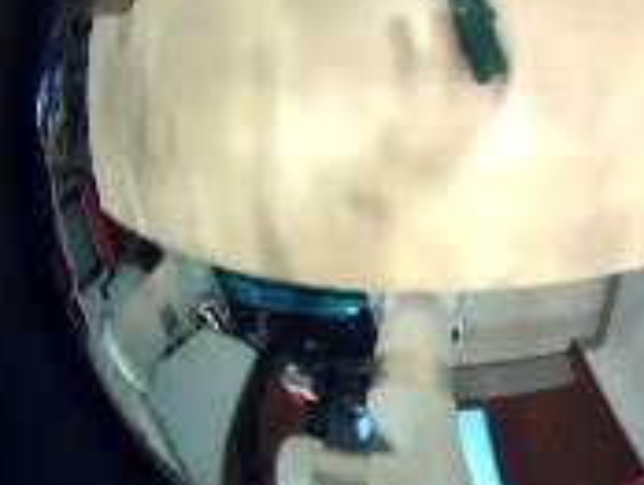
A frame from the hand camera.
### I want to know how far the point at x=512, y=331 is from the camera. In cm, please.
122.4

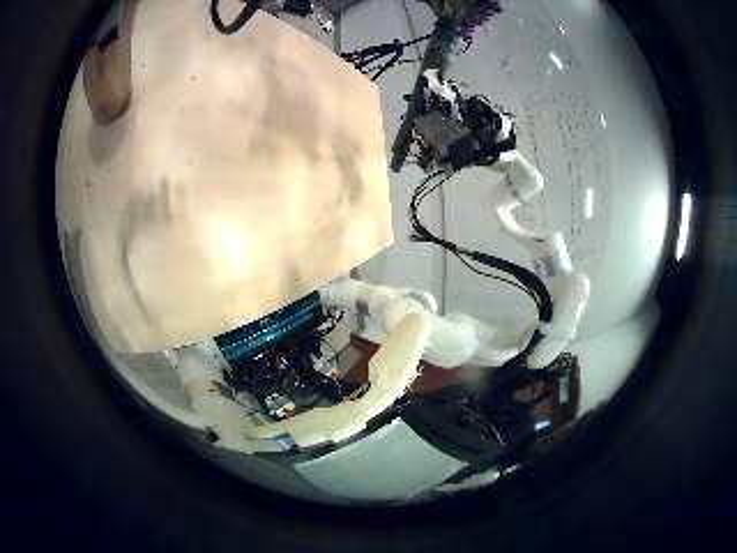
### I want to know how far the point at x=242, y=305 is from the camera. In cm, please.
24.7

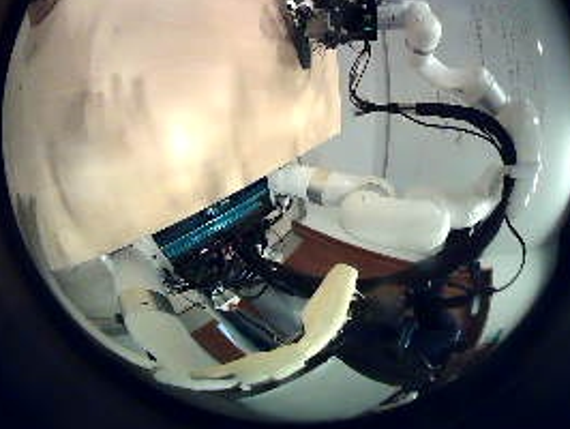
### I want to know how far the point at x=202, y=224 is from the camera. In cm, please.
38.8

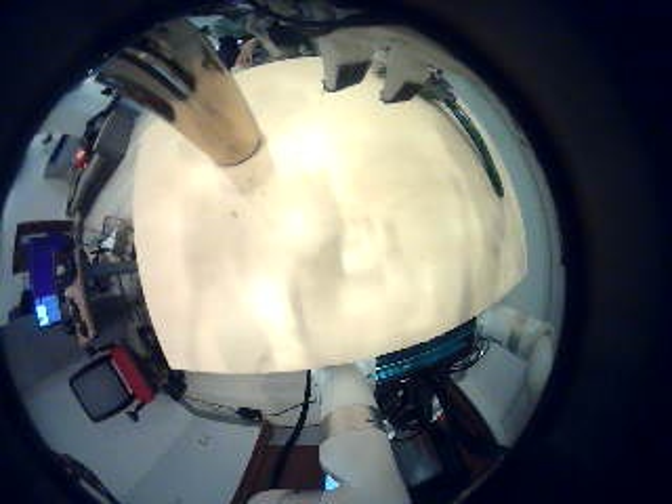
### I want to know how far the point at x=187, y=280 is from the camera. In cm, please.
28.4

